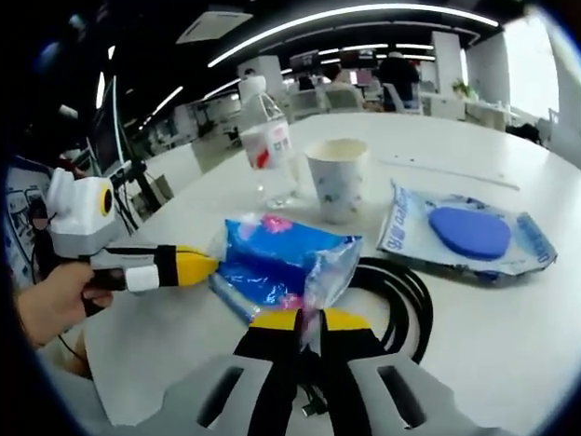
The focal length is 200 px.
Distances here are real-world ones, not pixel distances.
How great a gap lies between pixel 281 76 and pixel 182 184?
172.58 inches

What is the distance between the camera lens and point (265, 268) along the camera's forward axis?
0.161 m

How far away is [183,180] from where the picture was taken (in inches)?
66.55

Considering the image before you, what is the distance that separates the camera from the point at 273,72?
163.97 inches

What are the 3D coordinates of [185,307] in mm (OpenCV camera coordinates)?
(-112, 93, 172)

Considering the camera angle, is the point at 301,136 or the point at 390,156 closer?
the point at 390,156

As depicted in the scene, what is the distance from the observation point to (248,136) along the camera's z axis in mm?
215

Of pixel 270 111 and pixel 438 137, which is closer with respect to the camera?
pixel 270 111

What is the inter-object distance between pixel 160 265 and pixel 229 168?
0.404m

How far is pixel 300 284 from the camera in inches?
5.68

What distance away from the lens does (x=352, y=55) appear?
7.114 feet

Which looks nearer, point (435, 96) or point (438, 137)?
point (438, 137)

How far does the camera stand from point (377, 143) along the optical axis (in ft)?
1.334

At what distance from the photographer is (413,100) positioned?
1.742m

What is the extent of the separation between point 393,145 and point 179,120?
5697mm

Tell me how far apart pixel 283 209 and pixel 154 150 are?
18.598ft

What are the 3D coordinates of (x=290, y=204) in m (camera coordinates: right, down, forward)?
(0.001, -0.019, 0.276)

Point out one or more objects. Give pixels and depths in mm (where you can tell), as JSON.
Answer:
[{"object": "paper cup", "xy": [337, 177], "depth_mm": 175}, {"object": "clear water bottle", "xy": [266, 149]}, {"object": "blue tissue pack", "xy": [279, 261], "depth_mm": 154}, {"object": "white table", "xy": [517, 321]}, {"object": "clear bag", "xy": [332, 272]}, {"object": "coiled black cable", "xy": [398, 298]}]
